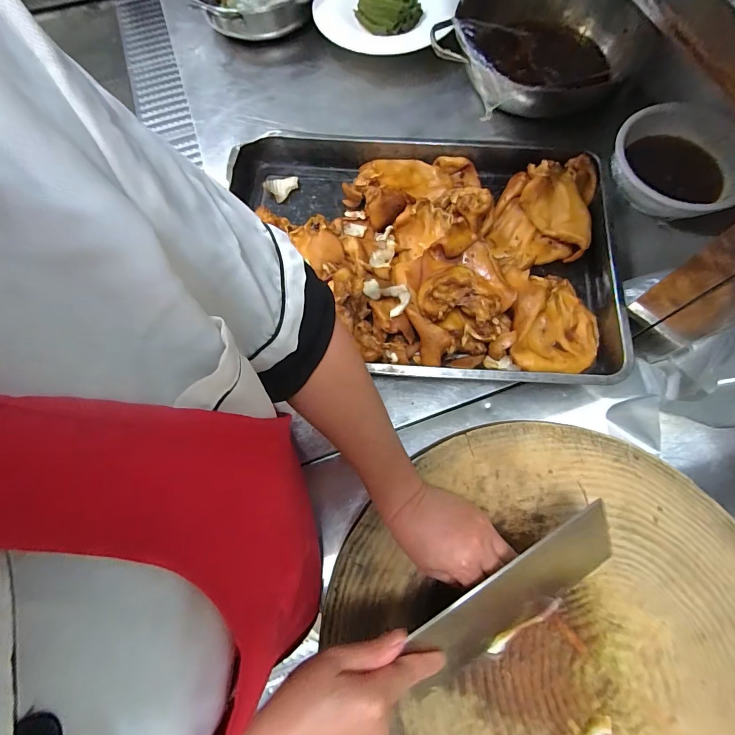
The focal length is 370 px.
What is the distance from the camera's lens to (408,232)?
0.55m

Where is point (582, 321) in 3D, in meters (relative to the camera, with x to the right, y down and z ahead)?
(0.308, -0.065, 0.509)

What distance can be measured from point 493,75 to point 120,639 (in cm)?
76.3

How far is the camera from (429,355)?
47.5 cm

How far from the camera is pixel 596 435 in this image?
403 millimetres

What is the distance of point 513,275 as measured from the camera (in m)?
0.48

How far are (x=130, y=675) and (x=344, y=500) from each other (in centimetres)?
35.3

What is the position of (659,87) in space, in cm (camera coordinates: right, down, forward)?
(45.3, -43.4, 54.5)

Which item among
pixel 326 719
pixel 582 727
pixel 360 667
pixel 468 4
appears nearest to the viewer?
pixel 326 719

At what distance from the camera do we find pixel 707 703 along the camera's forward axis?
0.33m

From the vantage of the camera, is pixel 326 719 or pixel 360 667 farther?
pixel 360 667

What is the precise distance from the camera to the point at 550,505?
0.39 metres

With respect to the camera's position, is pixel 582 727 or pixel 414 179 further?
pixel 414 179

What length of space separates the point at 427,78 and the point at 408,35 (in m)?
0.08

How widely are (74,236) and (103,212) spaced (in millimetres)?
12

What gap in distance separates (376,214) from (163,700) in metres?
0.55

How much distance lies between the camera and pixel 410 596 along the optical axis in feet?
1.23

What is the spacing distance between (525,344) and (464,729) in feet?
1.38

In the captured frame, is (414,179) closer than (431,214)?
No

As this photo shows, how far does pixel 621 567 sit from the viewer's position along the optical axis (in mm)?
367

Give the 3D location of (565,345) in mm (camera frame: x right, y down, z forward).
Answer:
(278, -31, 501)

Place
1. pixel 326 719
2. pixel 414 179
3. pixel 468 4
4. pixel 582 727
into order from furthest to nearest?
1. pixel 468 4
2. pixel 414 179
3. pixel 582 727
4. pixel 326 719

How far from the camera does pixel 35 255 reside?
0.12 meters
